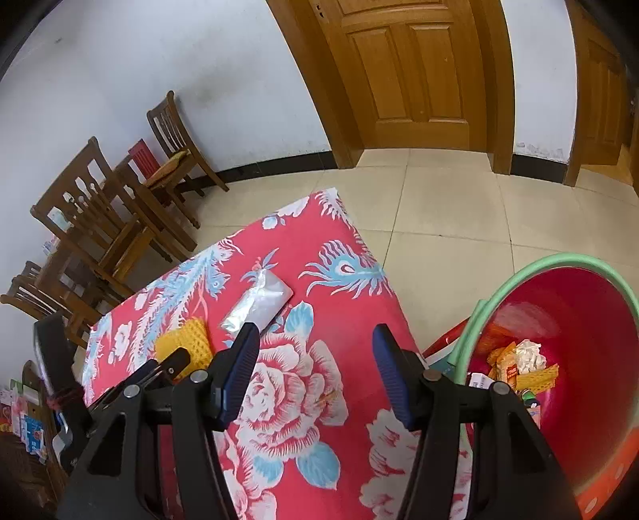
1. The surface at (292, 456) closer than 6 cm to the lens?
No
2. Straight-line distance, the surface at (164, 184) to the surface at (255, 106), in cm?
73.8 cm
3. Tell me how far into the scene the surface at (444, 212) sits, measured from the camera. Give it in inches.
36.6 in
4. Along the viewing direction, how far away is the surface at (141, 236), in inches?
37.4 in
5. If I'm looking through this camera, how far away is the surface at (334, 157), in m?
1.331 m
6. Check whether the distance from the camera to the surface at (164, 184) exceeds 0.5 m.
Yes
